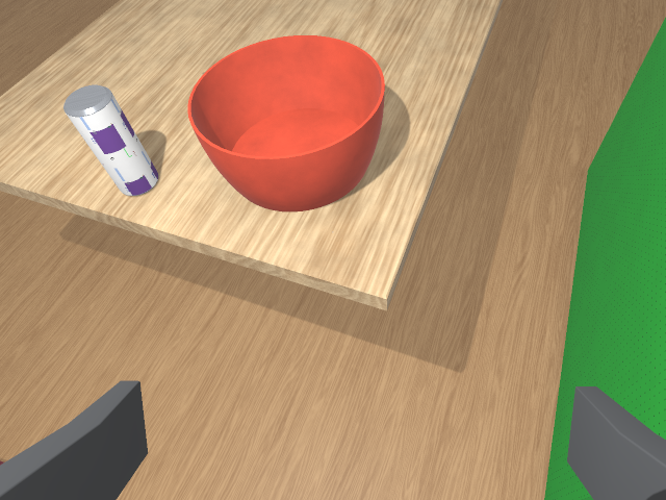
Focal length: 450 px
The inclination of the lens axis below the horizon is 54°.
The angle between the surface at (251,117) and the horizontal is 72°.
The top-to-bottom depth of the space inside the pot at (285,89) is 97 mm.
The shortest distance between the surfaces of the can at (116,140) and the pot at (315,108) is 76 mm.
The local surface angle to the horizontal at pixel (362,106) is 76°.
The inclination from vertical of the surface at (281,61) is 6°.
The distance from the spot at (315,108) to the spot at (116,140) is 268 mm.
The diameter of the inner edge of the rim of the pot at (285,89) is 218 mm.
